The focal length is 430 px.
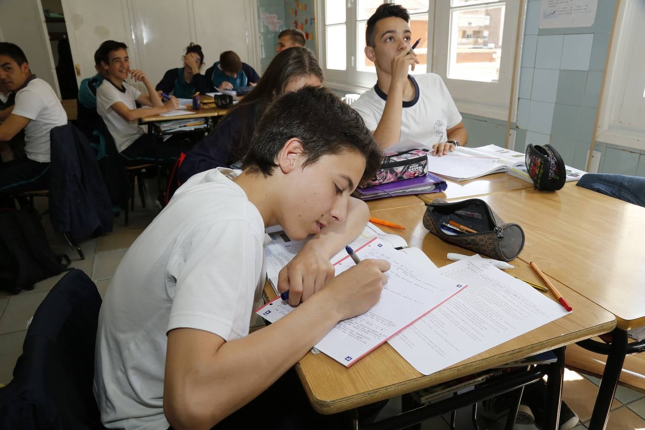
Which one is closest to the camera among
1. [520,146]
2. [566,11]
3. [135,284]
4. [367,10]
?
[135,284]

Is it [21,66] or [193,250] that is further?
[21,66]

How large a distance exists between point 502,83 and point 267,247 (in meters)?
2.15

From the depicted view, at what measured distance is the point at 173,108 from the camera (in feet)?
11.7

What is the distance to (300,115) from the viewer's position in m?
0.95

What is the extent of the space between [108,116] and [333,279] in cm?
327

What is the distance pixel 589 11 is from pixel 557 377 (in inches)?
75.8

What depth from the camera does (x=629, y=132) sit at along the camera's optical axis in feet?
6.70

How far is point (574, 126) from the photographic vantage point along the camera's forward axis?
229 cm

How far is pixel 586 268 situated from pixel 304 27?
211 inches

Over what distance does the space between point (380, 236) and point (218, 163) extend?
94 centimetres

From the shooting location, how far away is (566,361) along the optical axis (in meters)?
1.14

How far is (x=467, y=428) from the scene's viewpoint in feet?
4.88

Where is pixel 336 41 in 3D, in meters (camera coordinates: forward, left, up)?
(4.87, -0.15, 1.96)

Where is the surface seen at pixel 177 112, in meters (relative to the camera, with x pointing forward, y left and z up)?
(3.54, 1.19, 0.83)

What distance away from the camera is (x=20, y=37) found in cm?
532

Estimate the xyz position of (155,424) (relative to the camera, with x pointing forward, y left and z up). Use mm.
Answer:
(798, 307, -387)

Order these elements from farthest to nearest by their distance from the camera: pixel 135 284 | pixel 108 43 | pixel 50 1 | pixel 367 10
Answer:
1. pixel 50 1
2. pixel 367 10
3. pixel 108 43
4. pixel 135 284

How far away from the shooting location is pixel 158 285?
2.42 ft

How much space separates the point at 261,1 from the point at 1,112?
4388 mm

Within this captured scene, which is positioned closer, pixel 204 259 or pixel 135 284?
pixel 204 259

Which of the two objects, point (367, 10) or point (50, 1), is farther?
point (50, 1)

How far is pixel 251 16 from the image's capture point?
6.41 metres
